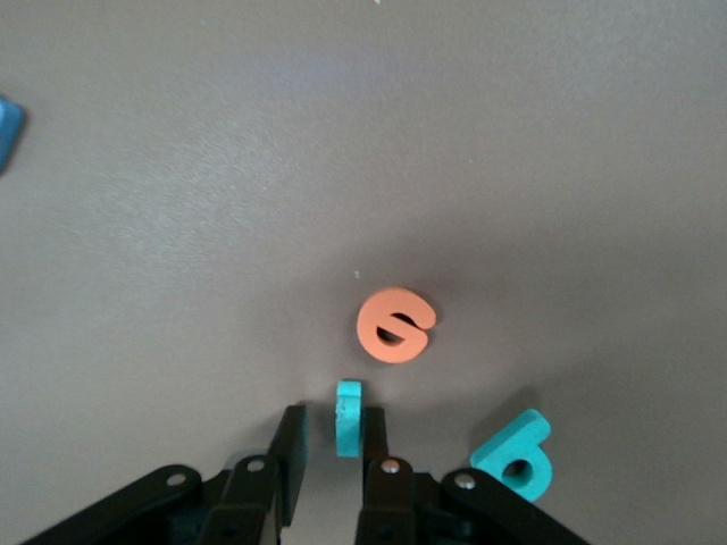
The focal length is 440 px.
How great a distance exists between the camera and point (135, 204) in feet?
0.520

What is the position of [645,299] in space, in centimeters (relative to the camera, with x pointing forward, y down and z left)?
(15.8, 0.9, -10.1)

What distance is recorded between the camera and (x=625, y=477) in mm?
164

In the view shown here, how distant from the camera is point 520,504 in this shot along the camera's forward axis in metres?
0.101

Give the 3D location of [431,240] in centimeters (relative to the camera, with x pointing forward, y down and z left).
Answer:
(15.8, -1.2, -2.3)

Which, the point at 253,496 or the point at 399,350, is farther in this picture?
the point at 399,350

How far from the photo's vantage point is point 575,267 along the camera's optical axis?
15.7cm

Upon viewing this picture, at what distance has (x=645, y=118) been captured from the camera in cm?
15.2

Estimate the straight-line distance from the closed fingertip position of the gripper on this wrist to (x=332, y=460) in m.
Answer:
0.011

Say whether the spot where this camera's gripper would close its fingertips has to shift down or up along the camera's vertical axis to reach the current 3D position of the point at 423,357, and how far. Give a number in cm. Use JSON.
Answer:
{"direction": "up", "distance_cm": 2.9}

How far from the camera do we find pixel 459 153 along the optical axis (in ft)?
0.508

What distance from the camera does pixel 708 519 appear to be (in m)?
0.164

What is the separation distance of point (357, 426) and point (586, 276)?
0.098 metres

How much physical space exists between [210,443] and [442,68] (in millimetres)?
161

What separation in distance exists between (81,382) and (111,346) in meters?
0.019

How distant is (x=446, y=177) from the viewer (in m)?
0.156

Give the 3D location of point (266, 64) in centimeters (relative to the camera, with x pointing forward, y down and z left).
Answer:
(15.4, -7.4, 3.5)

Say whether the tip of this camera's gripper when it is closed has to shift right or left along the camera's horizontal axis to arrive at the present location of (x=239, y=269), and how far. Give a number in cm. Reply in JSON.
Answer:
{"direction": "left", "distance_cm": 3.5}

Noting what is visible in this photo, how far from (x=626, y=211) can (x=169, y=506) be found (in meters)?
0.167

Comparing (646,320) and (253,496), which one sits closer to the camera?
(253,496)

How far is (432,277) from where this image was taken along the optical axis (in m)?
0.159

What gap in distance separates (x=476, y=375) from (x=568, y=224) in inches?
2.51

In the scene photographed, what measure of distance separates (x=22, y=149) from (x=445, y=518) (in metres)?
0.185

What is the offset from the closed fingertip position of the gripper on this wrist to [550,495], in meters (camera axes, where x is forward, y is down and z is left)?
(0.001, 0.024, -0.080)
